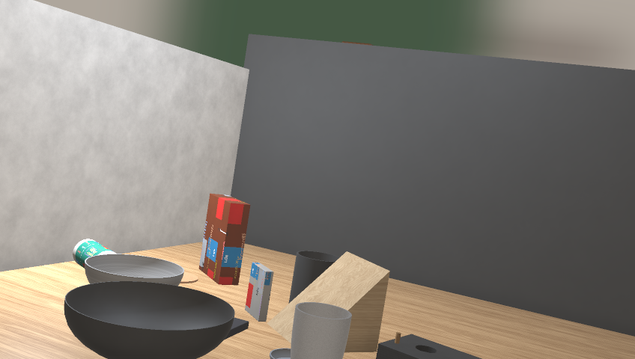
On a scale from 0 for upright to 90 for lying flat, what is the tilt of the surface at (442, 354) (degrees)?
90
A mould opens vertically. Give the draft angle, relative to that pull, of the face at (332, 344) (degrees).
3
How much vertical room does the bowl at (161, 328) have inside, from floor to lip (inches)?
2.6
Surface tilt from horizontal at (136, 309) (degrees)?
50
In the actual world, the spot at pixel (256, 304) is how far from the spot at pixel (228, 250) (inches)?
9.0
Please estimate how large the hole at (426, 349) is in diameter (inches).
1.4
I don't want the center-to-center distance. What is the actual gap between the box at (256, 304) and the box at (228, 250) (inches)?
6.8
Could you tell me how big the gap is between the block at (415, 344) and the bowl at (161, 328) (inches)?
9.5
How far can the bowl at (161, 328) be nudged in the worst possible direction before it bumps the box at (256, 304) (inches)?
6.1
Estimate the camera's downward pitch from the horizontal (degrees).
4
